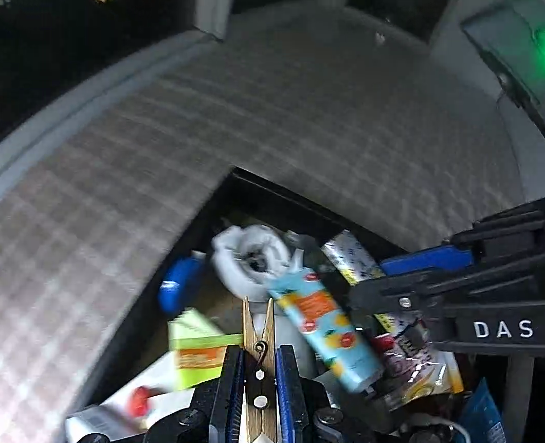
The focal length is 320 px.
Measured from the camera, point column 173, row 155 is 32.3 cm away.
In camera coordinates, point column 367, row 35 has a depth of 73.7 cm.
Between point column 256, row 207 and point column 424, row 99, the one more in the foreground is point column 256, row 207.
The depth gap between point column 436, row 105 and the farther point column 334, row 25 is 15.5 cm.
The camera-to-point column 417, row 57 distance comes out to 73.7 cm.
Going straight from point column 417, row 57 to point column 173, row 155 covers 76.9 cm.
